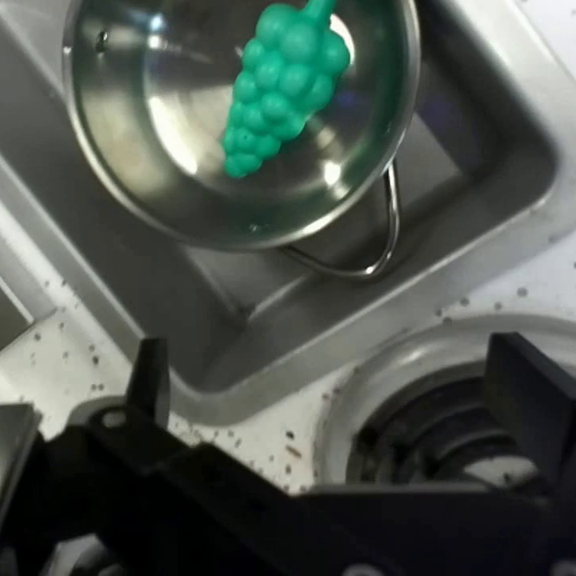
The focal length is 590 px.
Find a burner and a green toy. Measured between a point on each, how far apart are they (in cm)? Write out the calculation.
Burner: pixel (432, 438), depth ≈ 20.9 cm
Green toy: pixel (297, 57), depth ≈ 21.5 cm
Difference across the image ≈ 14.6 cm
Depth difference = 21.5 − 20.9 = 0.6 cm
Distance = √(difference across the image² + depth difference²) = √(14.6² + 0.6²) = 14.6 cm
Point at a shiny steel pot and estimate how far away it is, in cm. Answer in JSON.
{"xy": [151, 49], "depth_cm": 24.1}
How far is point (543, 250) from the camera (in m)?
0.201
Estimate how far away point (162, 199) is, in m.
0.243
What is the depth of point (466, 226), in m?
0.210
